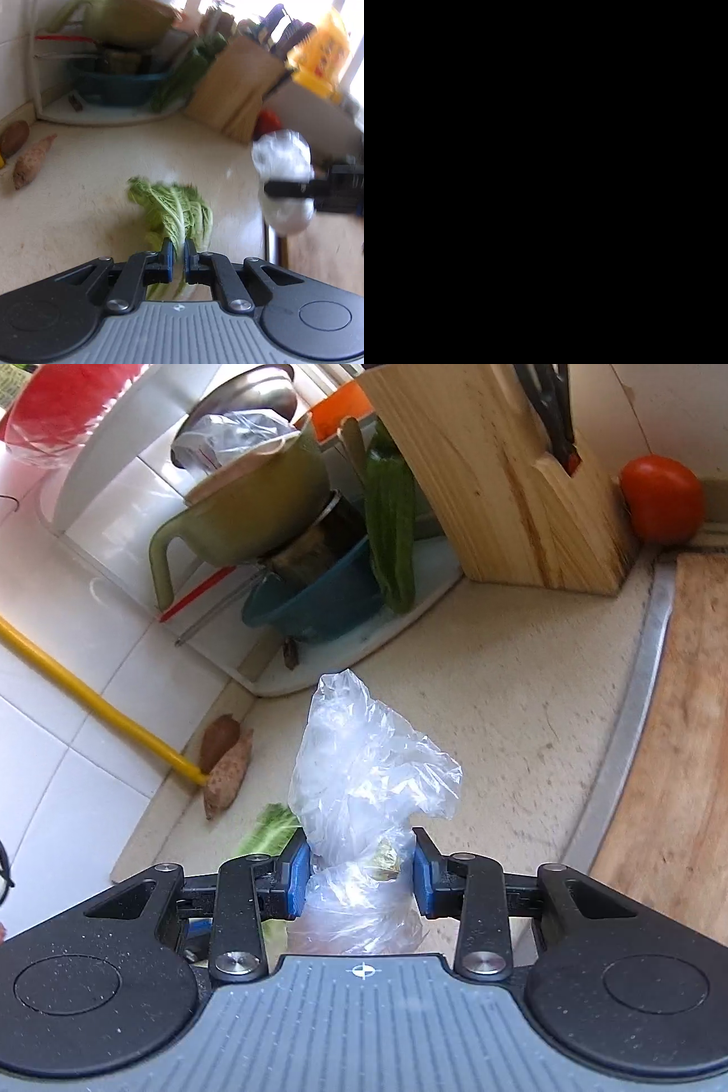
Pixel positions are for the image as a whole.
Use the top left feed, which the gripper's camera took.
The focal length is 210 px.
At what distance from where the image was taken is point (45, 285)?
60 millimetres

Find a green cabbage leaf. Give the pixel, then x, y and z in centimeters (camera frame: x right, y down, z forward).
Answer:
(176, 212), at (-0.3, 2.1, 14.6)

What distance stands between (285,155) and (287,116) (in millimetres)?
346

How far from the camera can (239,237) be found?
0.857ft

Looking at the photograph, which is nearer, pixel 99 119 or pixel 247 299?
pixel 247 299

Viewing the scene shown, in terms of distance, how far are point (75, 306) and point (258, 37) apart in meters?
0.44

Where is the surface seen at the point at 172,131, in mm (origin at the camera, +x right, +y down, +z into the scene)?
(-17, -96, 388)

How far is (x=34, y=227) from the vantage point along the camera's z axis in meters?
0.19

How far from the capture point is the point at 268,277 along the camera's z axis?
0.240ft

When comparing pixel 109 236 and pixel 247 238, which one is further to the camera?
pixel 247 238

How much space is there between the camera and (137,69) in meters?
0.36

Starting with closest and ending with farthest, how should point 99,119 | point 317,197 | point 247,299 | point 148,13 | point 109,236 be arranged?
point 247,299 → point 317,197 → point 109,236 → point 148,13 → point 99,119

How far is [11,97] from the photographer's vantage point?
0.24 meters

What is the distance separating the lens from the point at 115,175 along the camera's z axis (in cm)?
27.4

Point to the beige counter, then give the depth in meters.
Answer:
(64, 212), 0.214 meters

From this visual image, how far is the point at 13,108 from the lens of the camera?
0.818 feet

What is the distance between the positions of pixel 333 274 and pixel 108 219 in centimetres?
32.2

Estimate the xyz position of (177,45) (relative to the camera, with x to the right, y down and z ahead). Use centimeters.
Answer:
(-0.7, -27.8, 36.2)

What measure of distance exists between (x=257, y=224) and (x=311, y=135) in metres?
0.36
